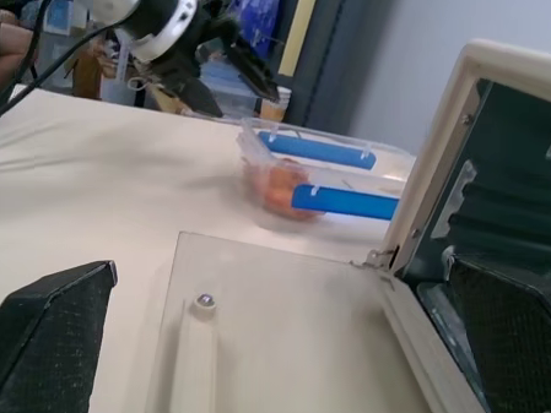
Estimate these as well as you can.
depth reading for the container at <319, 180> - 42.2 cm
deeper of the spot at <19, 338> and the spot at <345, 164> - the spot at <345, 164>
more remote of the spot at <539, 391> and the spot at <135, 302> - the spot at <135, 302>
